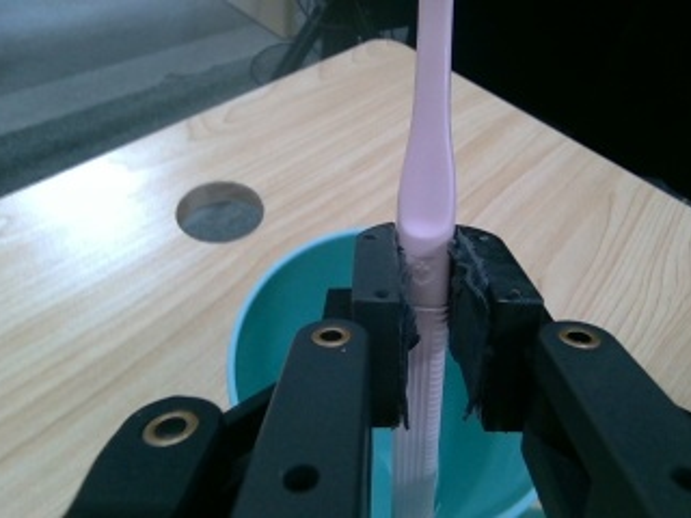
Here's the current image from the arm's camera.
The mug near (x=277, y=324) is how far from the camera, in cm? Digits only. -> 14.9
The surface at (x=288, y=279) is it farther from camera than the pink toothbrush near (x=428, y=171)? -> Yes.
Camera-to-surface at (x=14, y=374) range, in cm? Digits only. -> 21.1
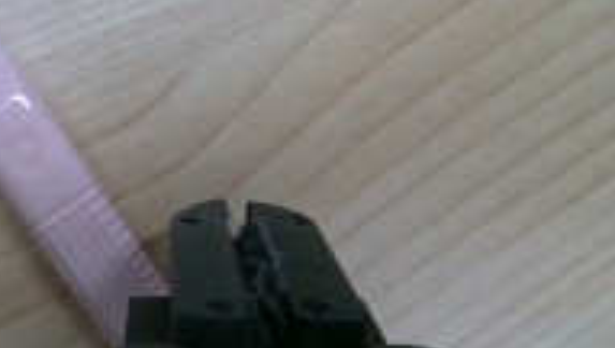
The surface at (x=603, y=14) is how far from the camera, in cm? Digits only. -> 14.6
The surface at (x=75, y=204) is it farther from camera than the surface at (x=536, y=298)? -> No.
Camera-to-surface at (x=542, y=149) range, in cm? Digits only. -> 14.1
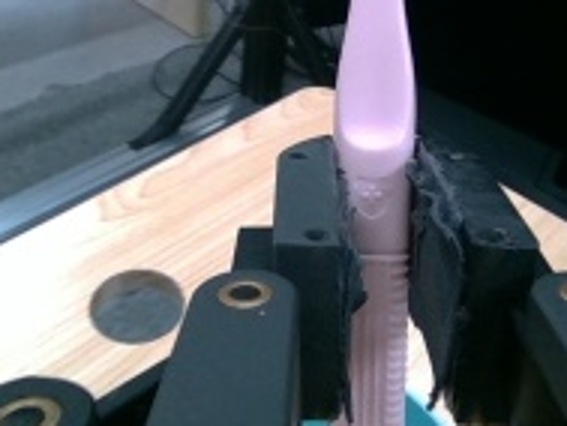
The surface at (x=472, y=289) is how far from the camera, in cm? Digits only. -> 7.8
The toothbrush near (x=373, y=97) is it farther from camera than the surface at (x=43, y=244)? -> No.
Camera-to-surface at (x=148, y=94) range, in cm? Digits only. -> 170.3
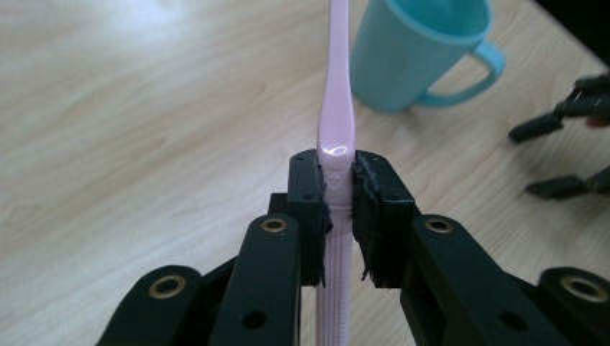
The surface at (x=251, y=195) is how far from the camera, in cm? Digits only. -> 23.9
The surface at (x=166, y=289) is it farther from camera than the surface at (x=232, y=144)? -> No.
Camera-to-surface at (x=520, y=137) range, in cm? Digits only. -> 30.3
